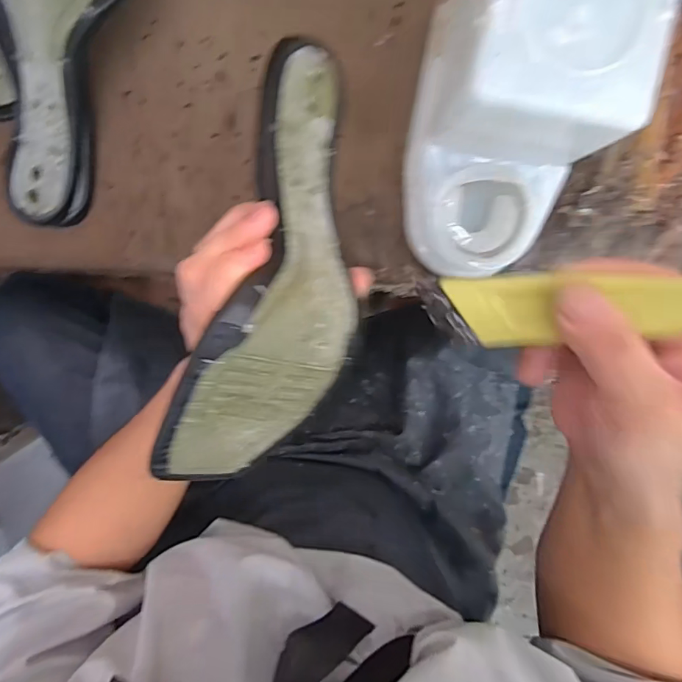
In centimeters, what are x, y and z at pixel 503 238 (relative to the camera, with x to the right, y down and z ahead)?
(11.2, -7.6, 34.9)

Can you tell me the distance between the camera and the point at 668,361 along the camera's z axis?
0.22 meters

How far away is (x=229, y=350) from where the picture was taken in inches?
7.62

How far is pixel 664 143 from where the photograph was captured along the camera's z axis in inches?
15.11

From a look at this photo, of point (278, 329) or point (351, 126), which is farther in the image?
point (351, 126)

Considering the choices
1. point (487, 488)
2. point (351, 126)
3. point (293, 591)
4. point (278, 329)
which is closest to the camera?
point (278, 329)

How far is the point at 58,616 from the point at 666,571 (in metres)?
0.35

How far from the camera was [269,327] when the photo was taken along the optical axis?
20.1 centimetres

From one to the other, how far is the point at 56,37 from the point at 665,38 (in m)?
0.37

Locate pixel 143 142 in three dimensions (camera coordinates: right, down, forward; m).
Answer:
(-0.161, -0.160, 0.343)

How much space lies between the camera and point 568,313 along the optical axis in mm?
215

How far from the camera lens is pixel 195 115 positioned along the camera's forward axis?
13.65 inches

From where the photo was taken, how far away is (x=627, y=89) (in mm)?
260

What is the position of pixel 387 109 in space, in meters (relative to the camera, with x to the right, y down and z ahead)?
(0.033, -0.182, 0.359)

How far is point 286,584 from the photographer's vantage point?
1.038ft

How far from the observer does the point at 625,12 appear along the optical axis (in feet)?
0.83

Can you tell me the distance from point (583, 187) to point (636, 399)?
0.776ft

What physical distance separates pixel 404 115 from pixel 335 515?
1.087 feet

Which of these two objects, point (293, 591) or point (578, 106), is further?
point (293, 591)

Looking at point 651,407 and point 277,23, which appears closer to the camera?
point 651,407

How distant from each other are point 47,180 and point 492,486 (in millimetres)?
525

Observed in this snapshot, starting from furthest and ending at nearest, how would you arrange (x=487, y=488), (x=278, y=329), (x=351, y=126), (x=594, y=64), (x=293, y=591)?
(x=487, y=488) > (x=351, y=126) > (x=293, y=591) > (x=594, y=64) > (x=278, y=329)

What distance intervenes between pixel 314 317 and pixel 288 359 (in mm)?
23
